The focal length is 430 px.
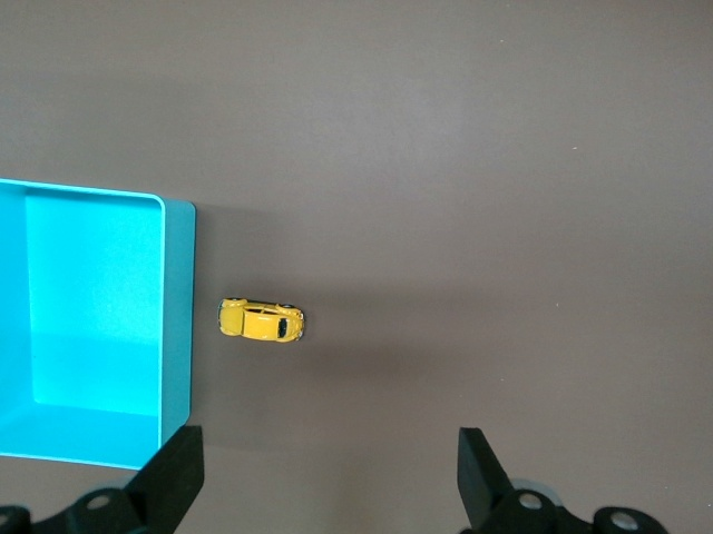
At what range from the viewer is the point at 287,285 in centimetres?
56.0

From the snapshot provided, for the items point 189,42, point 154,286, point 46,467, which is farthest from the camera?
point 46,467

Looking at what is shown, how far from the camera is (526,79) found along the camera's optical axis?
1.660 ft

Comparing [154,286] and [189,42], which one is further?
[154,286]

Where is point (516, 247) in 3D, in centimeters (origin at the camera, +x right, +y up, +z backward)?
(19.6, 3.1, -54.0)

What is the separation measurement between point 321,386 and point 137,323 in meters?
0.26

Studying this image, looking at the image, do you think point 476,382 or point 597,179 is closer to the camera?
point 597,179

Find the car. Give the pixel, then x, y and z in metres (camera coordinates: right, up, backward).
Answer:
(260, 320), at (-0.124, -0.061, -0.536)

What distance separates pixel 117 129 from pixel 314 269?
301 millimetres

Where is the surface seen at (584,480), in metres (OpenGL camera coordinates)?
(0.310, -0.288, -0.591)

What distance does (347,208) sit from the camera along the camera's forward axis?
0.54m

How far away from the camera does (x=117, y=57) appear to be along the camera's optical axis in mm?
518

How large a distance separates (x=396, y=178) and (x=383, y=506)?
0.46m

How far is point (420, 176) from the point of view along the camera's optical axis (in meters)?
0.53

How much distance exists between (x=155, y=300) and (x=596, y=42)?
629 mm

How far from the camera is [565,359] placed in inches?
22.15

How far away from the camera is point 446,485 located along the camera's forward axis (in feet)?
1.97

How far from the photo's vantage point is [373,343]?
1.865 ft
